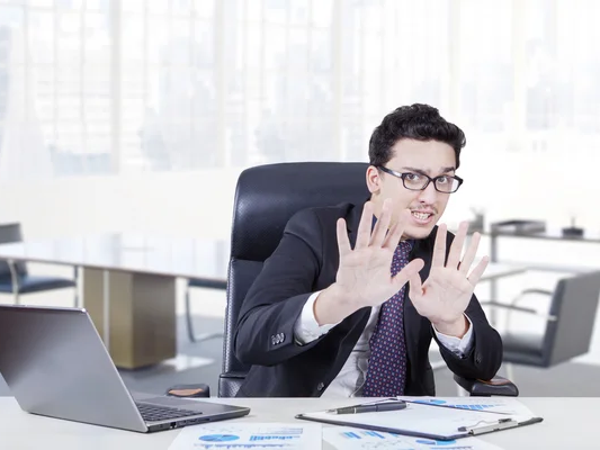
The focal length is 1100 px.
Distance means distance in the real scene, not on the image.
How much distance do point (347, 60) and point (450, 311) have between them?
867 cm

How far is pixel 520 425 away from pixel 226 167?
7700 mm

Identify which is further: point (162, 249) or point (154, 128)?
point (154, 128)

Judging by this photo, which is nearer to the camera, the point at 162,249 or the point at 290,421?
the point at 290,421

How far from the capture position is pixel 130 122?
885cm

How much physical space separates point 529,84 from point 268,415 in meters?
10.4

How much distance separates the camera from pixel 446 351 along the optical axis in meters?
2.55

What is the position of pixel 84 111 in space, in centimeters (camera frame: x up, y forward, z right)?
(87, 844, -165)

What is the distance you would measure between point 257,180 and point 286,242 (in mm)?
288

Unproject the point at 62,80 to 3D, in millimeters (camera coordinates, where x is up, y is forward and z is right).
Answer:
(1089, 8272, -1787)

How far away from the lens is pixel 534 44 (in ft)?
39.4

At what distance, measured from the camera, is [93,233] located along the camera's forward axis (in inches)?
330

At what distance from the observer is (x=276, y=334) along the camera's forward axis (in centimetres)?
243

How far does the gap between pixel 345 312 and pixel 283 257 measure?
46 cm

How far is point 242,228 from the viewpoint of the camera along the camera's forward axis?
2.98 m

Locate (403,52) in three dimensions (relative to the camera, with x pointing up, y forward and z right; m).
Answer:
(1.81, 11.53, 1.08)

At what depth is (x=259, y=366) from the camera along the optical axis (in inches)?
107

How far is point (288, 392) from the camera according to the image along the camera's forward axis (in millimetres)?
2642

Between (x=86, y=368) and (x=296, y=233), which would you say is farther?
(x=296, y=233)

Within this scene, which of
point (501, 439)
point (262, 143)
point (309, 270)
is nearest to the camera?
point (501, 439)

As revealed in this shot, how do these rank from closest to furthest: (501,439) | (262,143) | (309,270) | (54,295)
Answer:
(501,439)
(309,270)
(54,295)
(262,143)

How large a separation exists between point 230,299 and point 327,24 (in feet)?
26.0

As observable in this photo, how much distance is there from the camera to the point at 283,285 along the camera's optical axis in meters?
2.62
